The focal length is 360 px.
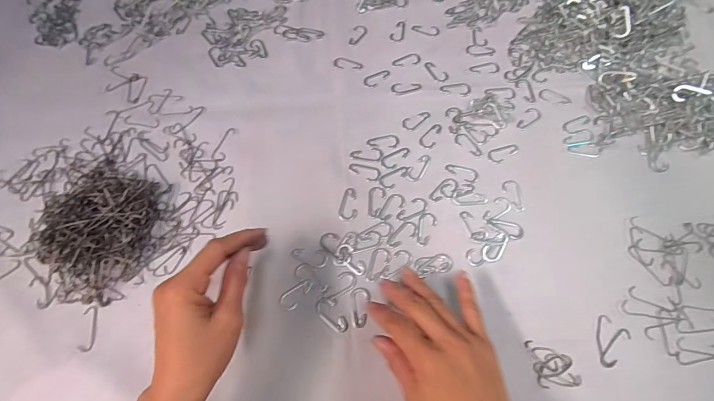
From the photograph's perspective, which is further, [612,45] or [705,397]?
[612,45]

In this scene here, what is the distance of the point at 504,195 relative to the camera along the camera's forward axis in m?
0.391

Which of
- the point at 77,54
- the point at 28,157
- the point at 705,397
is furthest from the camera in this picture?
the point at 77,54

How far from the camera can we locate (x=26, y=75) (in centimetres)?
46.2

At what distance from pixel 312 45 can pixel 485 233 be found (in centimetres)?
32.1

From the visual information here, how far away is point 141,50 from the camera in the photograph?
477 millimetres

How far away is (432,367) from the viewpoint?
261 millimetres

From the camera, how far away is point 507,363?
1.072ft

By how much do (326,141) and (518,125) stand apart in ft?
0.737

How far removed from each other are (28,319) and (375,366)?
0.334 metres

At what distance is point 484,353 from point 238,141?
13.05 inches

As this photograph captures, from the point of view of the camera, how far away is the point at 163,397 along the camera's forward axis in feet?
0.792

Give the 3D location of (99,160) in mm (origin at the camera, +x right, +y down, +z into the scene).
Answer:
(-293, -46, 415)

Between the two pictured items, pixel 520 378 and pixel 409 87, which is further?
pixel 409 87

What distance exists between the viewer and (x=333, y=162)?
41.1 cm

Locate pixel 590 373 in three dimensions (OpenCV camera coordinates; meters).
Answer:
(0.208, 0.154, 0.323)

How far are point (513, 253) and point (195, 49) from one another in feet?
1.496

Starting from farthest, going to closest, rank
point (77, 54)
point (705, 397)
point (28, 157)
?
point (77, 54), point (28, 157), point (705, 397)

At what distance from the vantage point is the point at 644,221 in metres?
0.376

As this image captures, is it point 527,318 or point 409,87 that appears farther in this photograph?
point 409,87

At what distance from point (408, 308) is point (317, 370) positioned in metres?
0.105

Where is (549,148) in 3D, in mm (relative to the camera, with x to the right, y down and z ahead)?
(219, -59, 413)

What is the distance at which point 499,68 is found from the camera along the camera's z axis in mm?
457
